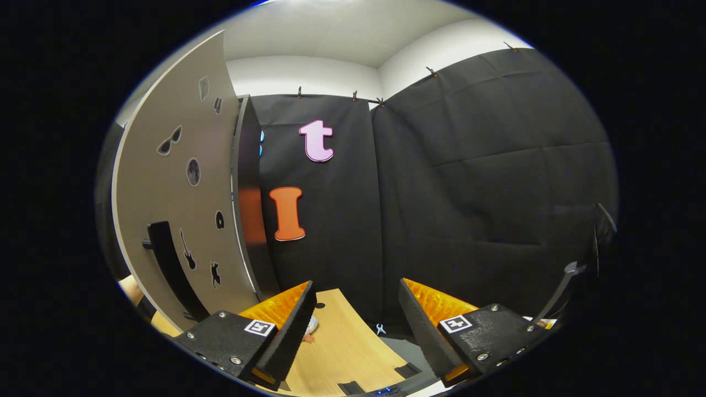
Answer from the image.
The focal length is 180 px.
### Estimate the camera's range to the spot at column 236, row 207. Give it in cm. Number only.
37.7

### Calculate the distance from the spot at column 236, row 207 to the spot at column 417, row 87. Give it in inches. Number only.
45.0

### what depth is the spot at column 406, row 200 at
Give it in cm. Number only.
98.4

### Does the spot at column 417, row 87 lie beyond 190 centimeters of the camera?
Nope

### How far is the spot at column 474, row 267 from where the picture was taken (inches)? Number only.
22.5

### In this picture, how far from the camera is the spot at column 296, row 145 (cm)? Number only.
95.5

